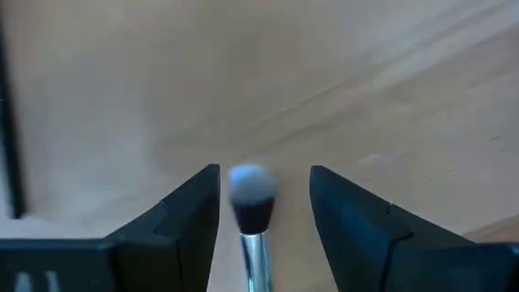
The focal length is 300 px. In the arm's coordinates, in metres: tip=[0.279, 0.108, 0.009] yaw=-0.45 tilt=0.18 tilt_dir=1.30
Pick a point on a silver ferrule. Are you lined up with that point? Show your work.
Silver ferrule: at (254, 241)
Where the gripper would land: (269, 174)
Error right in the picture: about -0.006 m
Error up in the picture: about -0.029 m
Picture right, in the arm's axes = (cos(yaw), sin(yaw)) = (cos(-0.45), sin(-0.45)) = (0.900, -0.435)
Picture up, in the arm's axes = (-sin(yaw), cos(yaw)) = (0.435, 0.900)
Move = error right * picture right + error up * picture up = -0.006 * (0.900, -0.435) + (-0.029) * (0.435, 0.900) = (-0.018, -0.023) m
Goal = tip + move = (0.279, 0.108) + (-0.018, -0.023) = (0.261, 0.085) m
Distance to move = sqrt((-0.018)^2 + (-0.023)^2) = 0.029 m
Lined up (within 0.02 m)? 0.029 >= 0.02, so no
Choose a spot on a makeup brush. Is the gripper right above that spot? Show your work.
Makeup brush: at (252, 180)
Where the gripper would land: (269, 174)
Error right in the picture: about -0.007 m
Error up in the picture: about -0.002 m
Picture right, in the arm's axes = (cos(yaw), sin(yaw)) = (cos(-0.45), sin(-0.45)) = (0.900, -0.435)
Picture up, in the arm's axes = (-sin(yaw), cos(yaw)) = (0.435, 0.900)
Move = error right * picture right + error up * picture up = -0.007 * (0.900, -0.435) + (-0.002) * (0.435, 0.900) = (-0.007, 0.001) m
Goal = tip + move = (0.279, 0.108) + (-0.007, 0.001) = (0.272, 0.109) m
Distance to move = sqrt((-0.007)^2 + 0.001^2) = 0.007 m
Lined up (within 0.02 m)? 0.007 < 0.02, so yes
